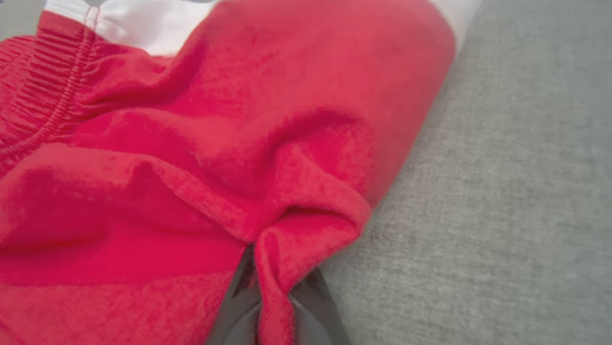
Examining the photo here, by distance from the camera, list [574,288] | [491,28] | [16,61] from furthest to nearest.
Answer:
[16,61] > [491,28] > [574,288]

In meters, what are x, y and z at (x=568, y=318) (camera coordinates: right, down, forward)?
(0.048, 0.026, 0.063)

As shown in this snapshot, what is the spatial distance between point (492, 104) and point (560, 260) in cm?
4.5

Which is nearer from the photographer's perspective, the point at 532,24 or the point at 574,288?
the point at 574,288

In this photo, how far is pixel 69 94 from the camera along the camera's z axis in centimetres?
13.5

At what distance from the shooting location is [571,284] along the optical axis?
0.066 m

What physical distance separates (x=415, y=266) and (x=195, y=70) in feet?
0.330

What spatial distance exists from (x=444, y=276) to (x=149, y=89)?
119mm

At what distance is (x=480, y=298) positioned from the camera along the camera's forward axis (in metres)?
0.068

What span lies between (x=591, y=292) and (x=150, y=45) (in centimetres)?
16.6

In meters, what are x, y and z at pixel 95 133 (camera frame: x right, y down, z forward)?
(-0.083, -0.016, 0.129)

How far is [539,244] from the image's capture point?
0.072 metres

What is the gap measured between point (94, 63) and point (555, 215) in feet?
0.535

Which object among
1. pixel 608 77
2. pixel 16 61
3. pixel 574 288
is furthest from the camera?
pixel 16 61

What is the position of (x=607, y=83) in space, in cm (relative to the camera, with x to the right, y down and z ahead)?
(7.5, -2.2, 9.3)

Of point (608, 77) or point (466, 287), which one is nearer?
point (466, 287)

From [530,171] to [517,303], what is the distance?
0.104 feet

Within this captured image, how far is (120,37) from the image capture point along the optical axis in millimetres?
146

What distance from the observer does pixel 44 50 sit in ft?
0.452

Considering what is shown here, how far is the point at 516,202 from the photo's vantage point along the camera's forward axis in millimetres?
78

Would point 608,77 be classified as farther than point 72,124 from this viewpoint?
No

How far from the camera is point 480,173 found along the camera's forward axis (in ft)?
0.280

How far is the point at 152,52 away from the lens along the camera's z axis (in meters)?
0.146
